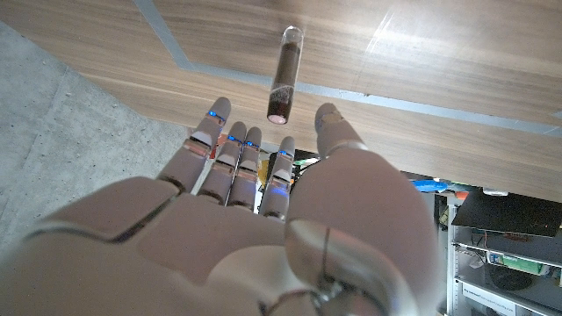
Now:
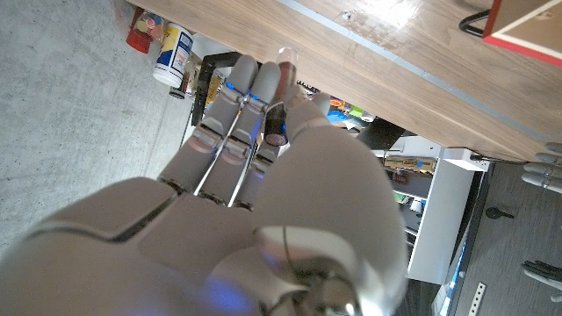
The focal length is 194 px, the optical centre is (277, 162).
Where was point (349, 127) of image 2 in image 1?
[441, 190]
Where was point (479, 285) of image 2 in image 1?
out of view
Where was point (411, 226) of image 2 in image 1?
out of view
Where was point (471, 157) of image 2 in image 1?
out of view
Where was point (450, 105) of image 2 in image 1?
out of view
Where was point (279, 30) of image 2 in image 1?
[397, 135]
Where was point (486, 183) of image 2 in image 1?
out of view
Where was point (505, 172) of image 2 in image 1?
out of view
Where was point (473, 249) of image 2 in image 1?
out of view
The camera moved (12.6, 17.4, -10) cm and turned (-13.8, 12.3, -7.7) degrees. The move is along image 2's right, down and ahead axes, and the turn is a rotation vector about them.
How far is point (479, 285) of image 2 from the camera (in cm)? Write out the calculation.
Same point in image 1: out of view, so can't triangulate
Depth: about 153.6 cm
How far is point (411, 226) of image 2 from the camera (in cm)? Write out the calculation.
Same point in image 1: out of view, so can't triangulate
Depth: about 201.9 cm
